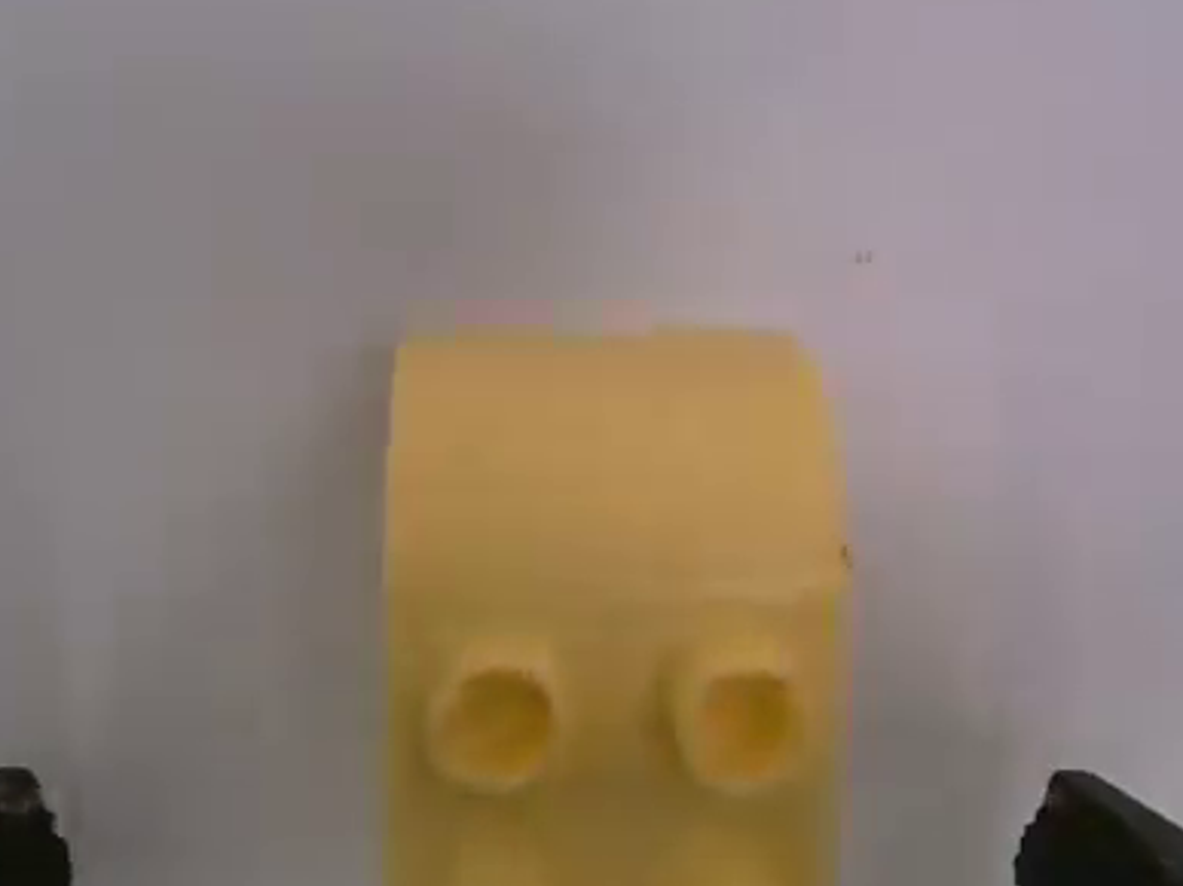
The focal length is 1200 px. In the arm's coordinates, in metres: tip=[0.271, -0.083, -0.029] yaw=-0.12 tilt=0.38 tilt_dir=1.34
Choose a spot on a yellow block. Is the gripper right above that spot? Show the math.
Yellow block: at (612, 673)
Where the gripper would land: (536, 840)
Offset right in the image ≈ 0.004 m
Offset up in the image ≈ 0.021 m
Image right, in the arm's axes = (cos(yaw), sin(yaw)) = (cos(-0.12), sin(-0.12)) = (0.993, -0.120)
Image up, in the arm's axes = (-sin(yaw), cos(yaw)) = (0.120, 0.993)
Move = offset right × image right + offset up × image up = 0.004 × (0.993, -0.120) + 0.021 × (0.120, 0.993) = (0.006, 0.020) m
New position = tip + move = (0.271, -0.083) + (0.006, 0.020) = (0.277, -0.063) m
Length of the move = √(0.006² + 0.020²) = 0.021 m
Lined up (within 0.02 m)? 0.021 ≥ 0.02, so no
